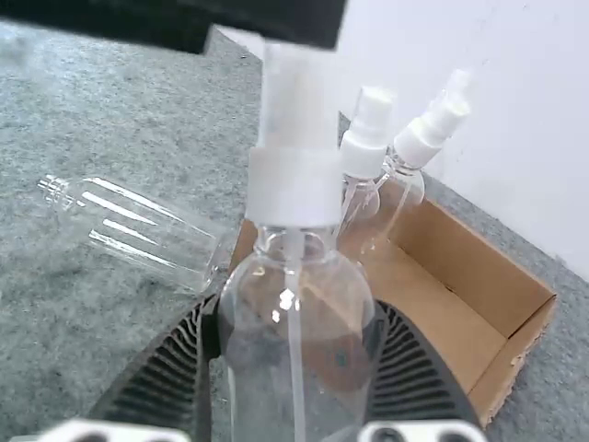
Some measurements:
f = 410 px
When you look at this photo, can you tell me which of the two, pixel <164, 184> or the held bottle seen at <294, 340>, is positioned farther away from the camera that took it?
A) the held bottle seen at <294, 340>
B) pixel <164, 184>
B) pixel <164, 184>
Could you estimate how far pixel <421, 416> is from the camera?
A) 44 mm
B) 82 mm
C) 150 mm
B) 82 mm
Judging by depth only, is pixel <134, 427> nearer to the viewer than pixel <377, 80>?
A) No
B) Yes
B) Yes
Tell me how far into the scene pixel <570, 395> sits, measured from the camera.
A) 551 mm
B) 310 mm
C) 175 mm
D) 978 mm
B) 310 mm
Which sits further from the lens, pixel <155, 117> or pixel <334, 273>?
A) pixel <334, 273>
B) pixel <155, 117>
B) pixel <155, 117>
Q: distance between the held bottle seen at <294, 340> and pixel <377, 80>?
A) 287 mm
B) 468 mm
B) 468 mm
